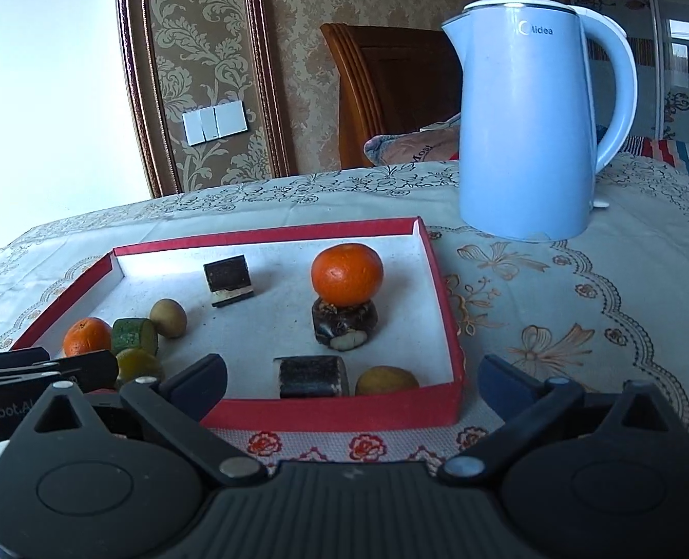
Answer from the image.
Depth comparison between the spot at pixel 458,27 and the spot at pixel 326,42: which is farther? the spot at pixel 326,42
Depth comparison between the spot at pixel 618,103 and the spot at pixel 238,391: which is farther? the spot at pixel 618,103
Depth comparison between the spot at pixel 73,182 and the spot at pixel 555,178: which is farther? the spot at pixel 73,182
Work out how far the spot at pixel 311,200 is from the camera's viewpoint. 50.3 centimeters
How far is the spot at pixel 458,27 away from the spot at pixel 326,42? 98.7 centimeters
